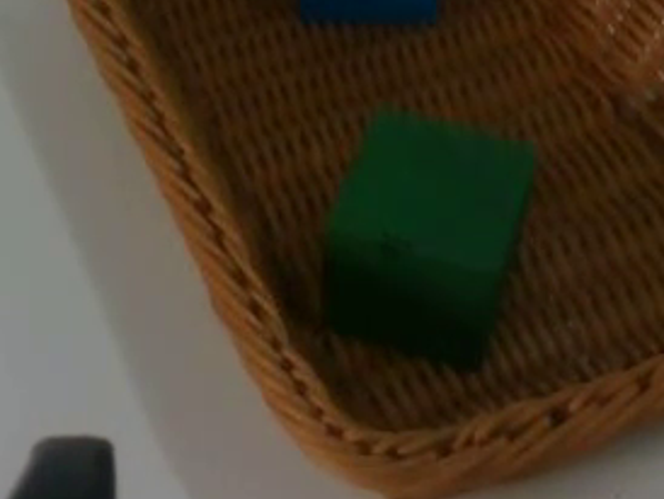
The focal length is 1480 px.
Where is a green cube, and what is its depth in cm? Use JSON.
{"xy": [422, 228], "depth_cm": 40.6}
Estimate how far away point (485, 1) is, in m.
0.535
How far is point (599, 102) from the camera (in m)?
0.501
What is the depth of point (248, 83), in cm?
51.5
